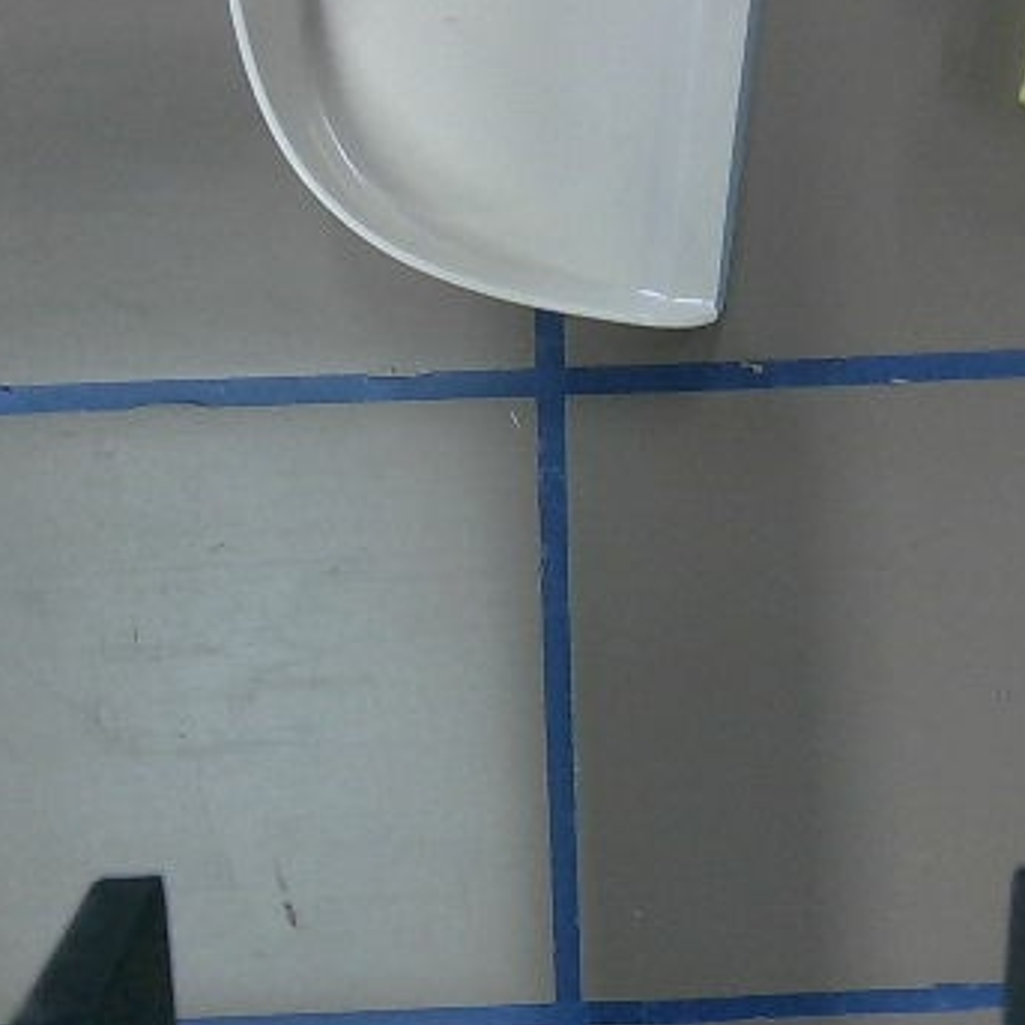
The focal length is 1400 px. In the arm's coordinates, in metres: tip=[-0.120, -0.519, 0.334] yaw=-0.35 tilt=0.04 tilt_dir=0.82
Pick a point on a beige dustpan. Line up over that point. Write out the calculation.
Beige dustpan: pixel (494, 22)
Going straight down, the gripper lands at: (528, 492)
Gap right in the picture ≈ -0.008 m
Gap up in the picture ≈ 0.156 m
Picture right, in the arm's axes = (cos(yaw), sin(yaw)) = (cos(-0.35), sin(-0.35)) = (0.939, -0.343)
Picture up, in the arm's axes = (-sin(yaw), cos(yaw)) = (0.343, 0.939)
Move = gap right × picture right + gap up × picture up = -0.008 × (0.939, -0.343) + 0.156 × (0.343, 0.939) = (0.046, 0.149) m
Target = tip + move = (-0.120, -0.519) + (0.046, 0.149) = (-0.074, -0.370) m
Distance to move = √(0.046² + 0.149²) = 0.156 m
Already lined up (within 0.02 m)? 0.156 ≥ 0.02, so no
